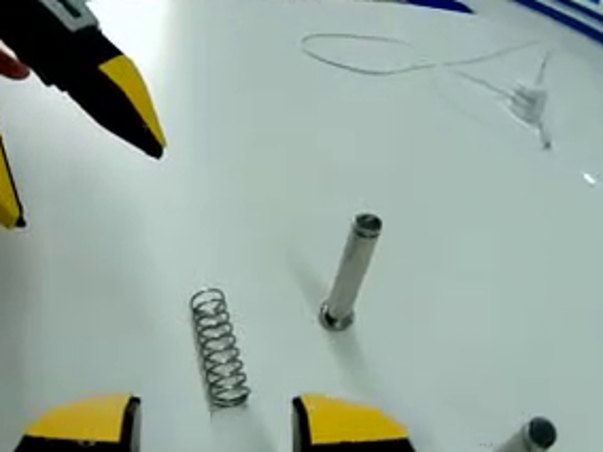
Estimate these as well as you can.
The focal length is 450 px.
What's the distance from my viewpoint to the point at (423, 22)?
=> Approx. 75.4 cm
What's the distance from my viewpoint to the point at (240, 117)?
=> Approx. 34.3 cm
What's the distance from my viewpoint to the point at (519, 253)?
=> Approx. 26.4 cm
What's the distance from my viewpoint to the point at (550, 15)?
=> Approx. 193.2 cm
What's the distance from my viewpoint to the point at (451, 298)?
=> Approx. 22.6 cm
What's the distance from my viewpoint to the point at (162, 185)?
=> Approx. 26.0 cm
